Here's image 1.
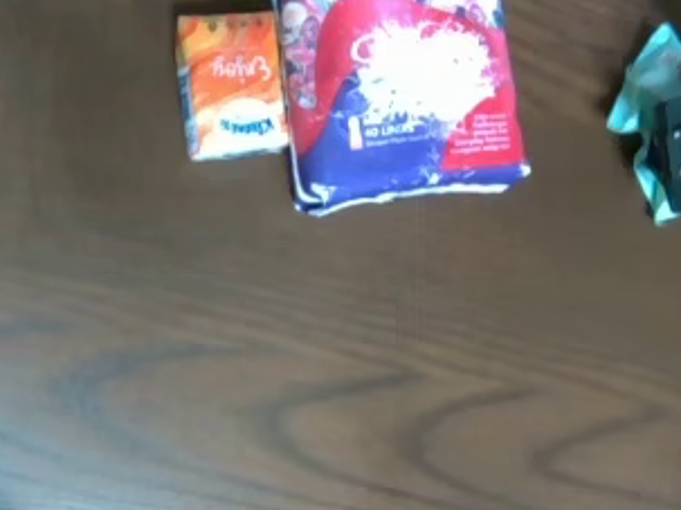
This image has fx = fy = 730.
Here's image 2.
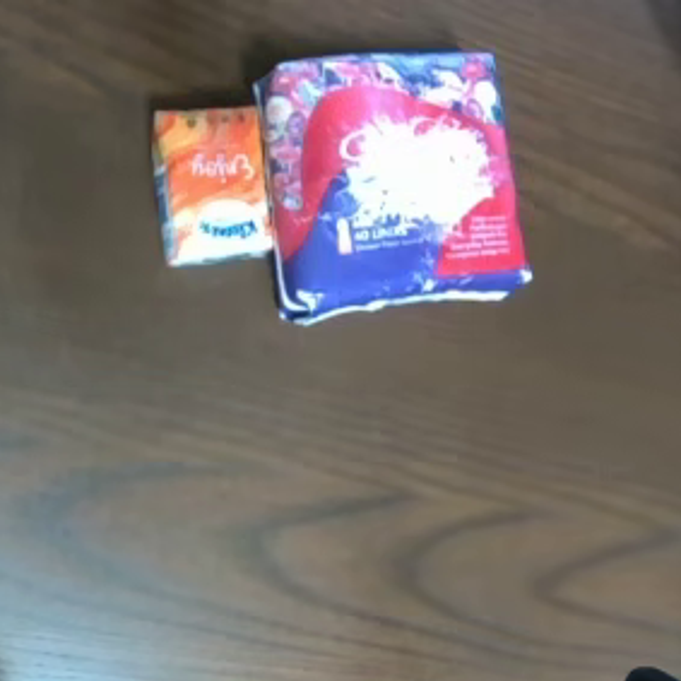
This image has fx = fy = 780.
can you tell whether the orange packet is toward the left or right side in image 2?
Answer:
left
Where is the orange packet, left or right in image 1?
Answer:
left
